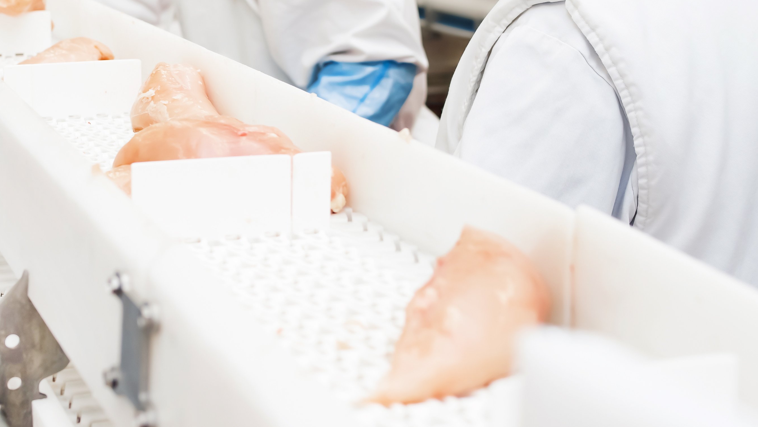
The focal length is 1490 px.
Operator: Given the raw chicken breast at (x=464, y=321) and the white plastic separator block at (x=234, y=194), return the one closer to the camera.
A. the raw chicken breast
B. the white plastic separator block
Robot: A
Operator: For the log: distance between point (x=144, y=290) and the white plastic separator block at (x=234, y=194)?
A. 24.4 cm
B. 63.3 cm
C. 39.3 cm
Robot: A
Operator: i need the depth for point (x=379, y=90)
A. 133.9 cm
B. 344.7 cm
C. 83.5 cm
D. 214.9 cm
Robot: D
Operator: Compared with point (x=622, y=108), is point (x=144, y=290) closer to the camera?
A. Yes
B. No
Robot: A
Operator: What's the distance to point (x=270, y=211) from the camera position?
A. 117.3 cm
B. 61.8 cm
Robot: A
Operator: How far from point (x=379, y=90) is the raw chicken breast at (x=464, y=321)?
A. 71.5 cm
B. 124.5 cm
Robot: B
